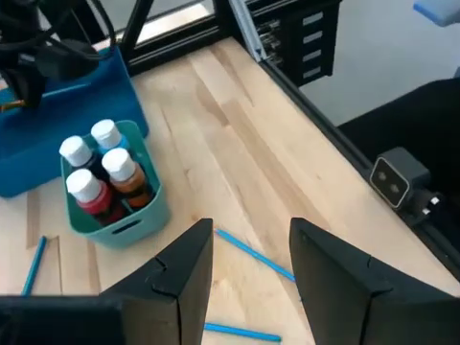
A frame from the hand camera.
What's the remaining forward stroke to the blue brush near (246, 249) in cm? Answer: 18.5
Vertical misalignment, gripper frame, to the blue brush near (246, 249): how much and which way in cm? Use signs: + is down. Answer: 13.0
